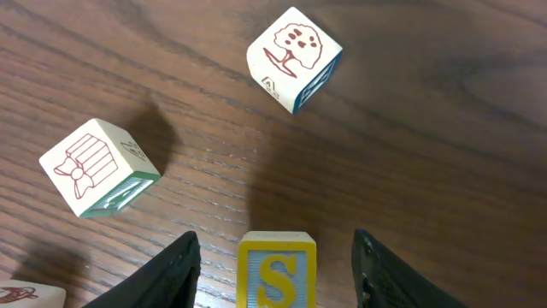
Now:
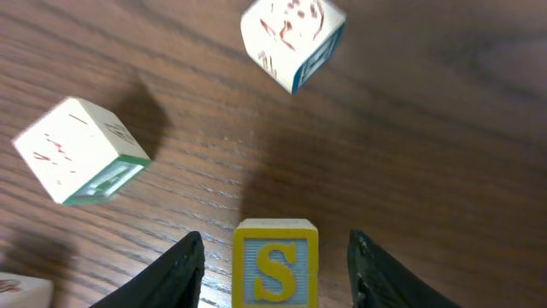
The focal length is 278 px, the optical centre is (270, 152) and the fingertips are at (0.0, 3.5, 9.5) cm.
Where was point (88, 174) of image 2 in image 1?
[104, 189]
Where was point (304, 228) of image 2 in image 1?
[303, 241]
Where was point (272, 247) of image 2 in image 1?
[273, 258]
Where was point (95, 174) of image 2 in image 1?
[111, 189]
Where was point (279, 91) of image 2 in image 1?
[280, 111]
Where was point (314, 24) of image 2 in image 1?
[314, 53]
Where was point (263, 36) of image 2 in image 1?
[268, 64]
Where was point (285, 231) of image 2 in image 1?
[285, 244]
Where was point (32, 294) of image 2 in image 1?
[47, 301]
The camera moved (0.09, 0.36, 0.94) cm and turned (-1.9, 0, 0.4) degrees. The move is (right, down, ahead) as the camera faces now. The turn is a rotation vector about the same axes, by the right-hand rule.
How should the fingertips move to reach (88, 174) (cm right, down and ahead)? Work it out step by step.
In image 1: (104, 189)
Lens distortion: small
Corrected for the turn = (104, 189) rotated by (1.9, 0, -0.4) degrees = (105, 181)
Disparity in x = 105 - 88 = 17 px
Pixels from centre = 105 - 270 = -165 px
Depth = (focal length · move right - pixels from centre · move ahead) / disparity = (278 · 0.09 - (-165) · 0.94) / 17 = (25.02 - (-155.1)) / 17 = 180.12 / 17 = 10.6 cm
Right of the camera = (x - centre x) · depth / focal length = (88 - 270) · 10.6 / 278 = -6.9 cm
Down from the camera = (y - centre y) · depth / focal length = (174 - 152) · 10.6 / 278 = 0.8 cm
Offset = (right, down, depth) - fingertips = (-6.9, 0.8, 10.6) - (0.0, 3.5, 9.5) = (-6.9, -2.7, 1.1) cm
If I closed now, would that point be between the fingertips? no
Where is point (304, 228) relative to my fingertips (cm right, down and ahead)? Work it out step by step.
In image 1: (303, 241)
Lens distortion: small
Corrected for the turn = (303, 241) rotated by (1.9, 0, -0.4) degrees = (303, 231)
Disparity in y = 231 - 228 = 3 px, too small to triangulate
Depth by eye ≈ 9.1 cm
Right of the camera = (x - centre x) · depth / focal length = (304 - 270) · 9.1 / 278 = 1.1 cm
Down from the camera = (y - centre y) · depth / focal length = (228 - 152) · 9.1 / 278 = 2.5 cm
Offset = (right, down, depth) - fingertips = (1.1, 2.5, 9.1) - (0.0, 3.5, 9.5) = (1.1, -1.0, -0.4) cm
If I closed now, would that point be between the fingertips? maybe
